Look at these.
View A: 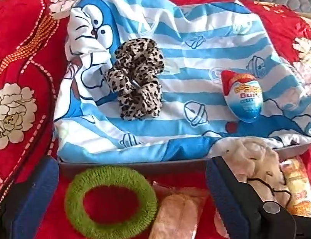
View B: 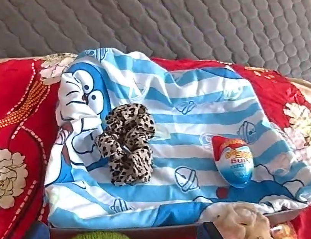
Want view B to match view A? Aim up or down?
down
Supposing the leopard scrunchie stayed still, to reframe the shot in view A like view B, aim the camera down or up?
up
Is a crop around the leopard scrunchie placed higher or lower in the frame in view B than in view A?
lower
